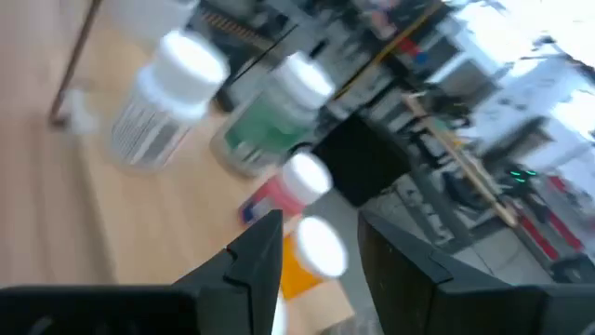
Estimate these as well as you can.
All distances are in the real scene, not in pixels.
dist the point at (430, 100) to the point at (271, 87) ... 2.79 m.
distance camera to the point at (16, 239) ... 0.18 m.
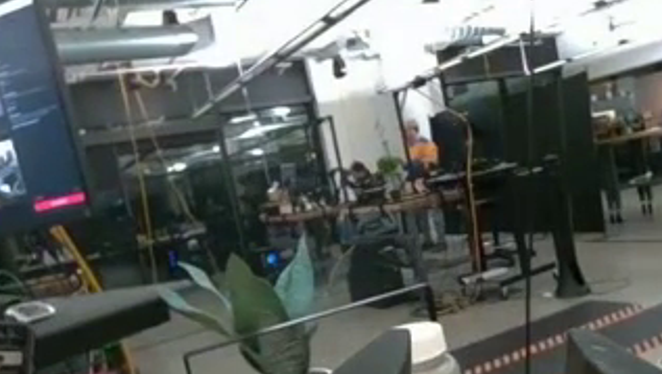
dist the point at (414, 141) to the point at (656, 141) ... 1.90 m.
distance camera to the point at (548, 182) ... 4.40 m.
